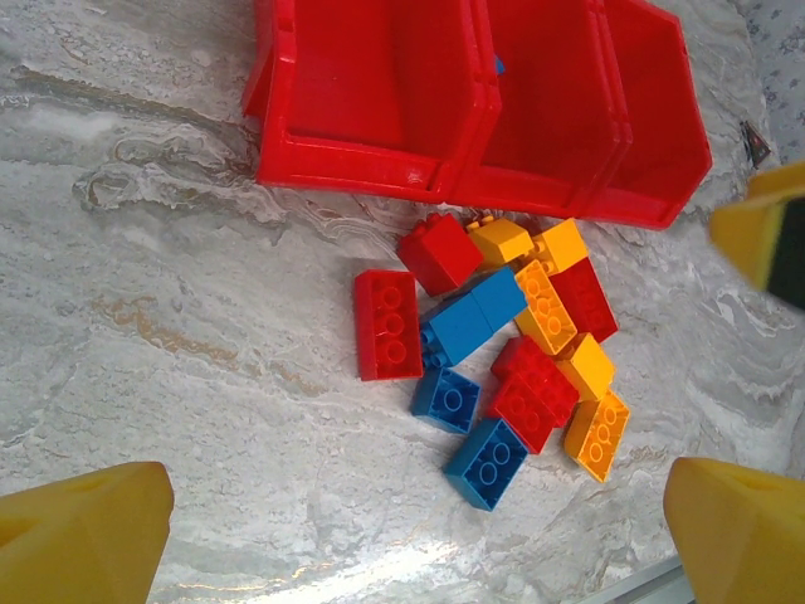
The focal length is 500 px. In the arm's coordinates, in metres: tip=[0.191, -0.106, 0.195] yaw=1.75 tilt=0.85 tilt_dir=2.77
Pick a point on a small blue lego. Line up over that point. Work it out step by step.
Small blue lego: pixel (498, 295)
Spot straight below the gripper: (229, 449)
Offset right in the picture: about 0.155 m
Offset up in the picture: about 0.094 m
Picture right, in the arm's axes = (cos(yaw), sin(yaw)) = (cos(1.75), sin(1.75)) = (-0.178, 0.984)
Picture up, in the arm's axes = (-sin(yaw), cos(yaw)) = (-0.984, -0.178)
Move = offset right * picture right + offset up * picture up = 0.155 * (-0.178, 0.984) + 0.094 * (-0.984, -0.178) = (-0.120, 0.136) m
Goal = tip + move = (0.191, -0.106) + (-0.120, 0.136) = (0.071, 0.030) m
Distance to move = sqrt((-0.120)^2 + 0.136^2) = 0.181 m
Already lined up (within 0.02 m)? 0.181 >= 0.02, so no
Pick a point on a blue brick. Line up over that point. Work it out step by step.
Blue brick: pixel (491, 456)
Spot straight below the gripper: (229, 449)
Offset right in the picture: about 0.154 m
Offset up in the picture: about -0.008 m
Picture right, in the arm's axes = (cos(yaw), sin(yaw)) = (cos(1.75), sin(1.75)) = (-0.178, 0.984)
Picture up, in the arm's axes = (-sin(yaw), cos(yaw)) = (-0.984, -0.178)
Move = offset right * picture right + offset up * picture up = 0.154 * (-0.178, 0.984) + (-0.008) * (-0.984, -0.178) = (-0.020, 0.153) m
Goal = tip + move = (0.191, -0.106) + (-0.020, 0.153) = (0.171, 0.047) m
Distance to move = sqrt((-0.020)^2 + 0.153^2) = 0.154 m
Already lined up (within 0.02 m)? 0.154 >= 0.02, so no
